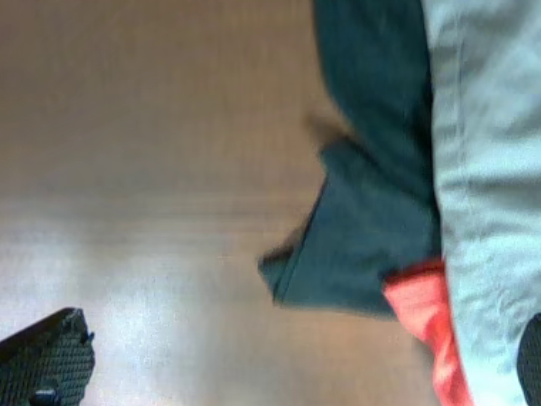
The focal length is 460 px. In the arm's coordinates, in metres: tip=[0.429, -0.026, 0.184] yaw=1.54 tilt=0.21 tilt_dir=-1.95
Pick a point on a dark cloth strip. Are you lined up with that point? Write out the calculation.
Dark cloth strip: pixel (366, 126)
Spot straight below the gripper: (370, 114)
Gap right in the picture ≈ -0.002 m
Gap up in the picture ≈ -0.007 m
Picture right, in the arm's axes = (cos(yaw), sin(yaw)) = (cos(1.54), sin(1.54)) = (0.031, 1.000)
Picture up, in the arm's axes = (-sin(yaw), cos(yaw)) = (-1.000, 0.031)
Move = gap right · picture right + gap up · picture up = -0.002 · (0.031, 1.000) + (-0.007) · (-1.000, 0.031) = (0.007, -0.002) m
Goal = tip + move = (0.429, -0.026) + (0.007, -0.002) = (0.436, -0.028) m
Distance to move = √(0.007² + (-0.002)²) = 0.007 m
Lined up (within 0.02 m)? 0.007 < 0.02, so yes
